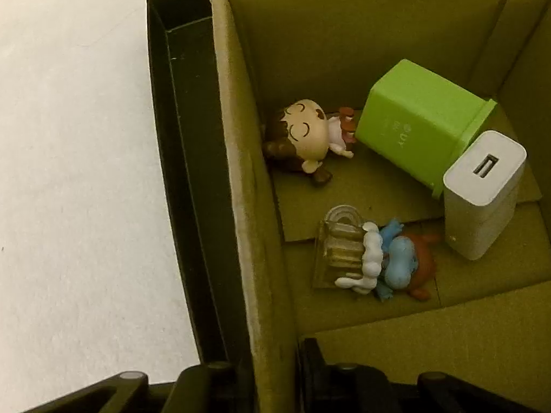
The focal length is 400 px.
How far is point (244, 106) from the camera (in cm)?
13.1
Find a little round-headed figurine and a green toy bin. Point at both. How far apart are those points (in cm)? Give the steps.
Little round-headed figurine: pixel (299, 138), depth ≈ 17.8 cm
Green toy bin: pixel (419, 119), depth ≈ 15.6 cm
Gap in the image plane ≈ 5.0 cm
Depth gap = 17.8 - 15.6 = 2.2 cm
Total distance = √(gap in the image plane² + depth gap²) = √(5.0² + 2.2²) = 5.5 cm
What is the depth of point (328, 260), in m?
0.17
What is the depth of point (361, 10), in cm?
14.4
